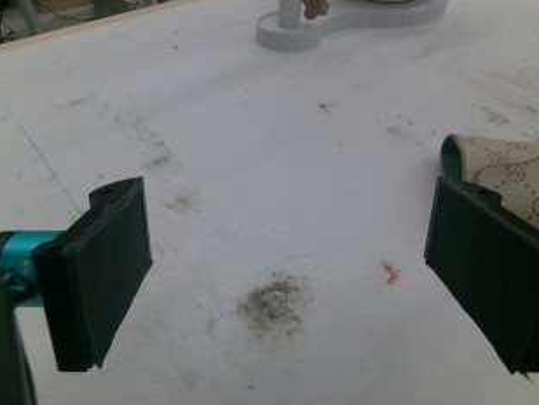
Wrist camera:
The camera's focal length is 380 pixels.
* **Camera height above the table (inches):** 6
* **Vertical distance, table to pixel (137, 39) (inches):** 0
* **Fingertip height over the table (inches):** 2
